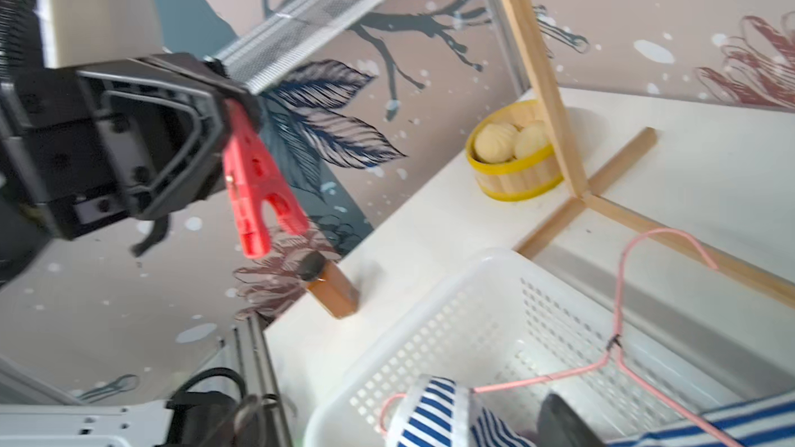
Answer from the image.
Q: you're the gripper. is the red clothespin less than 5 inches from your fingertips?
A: Yes.
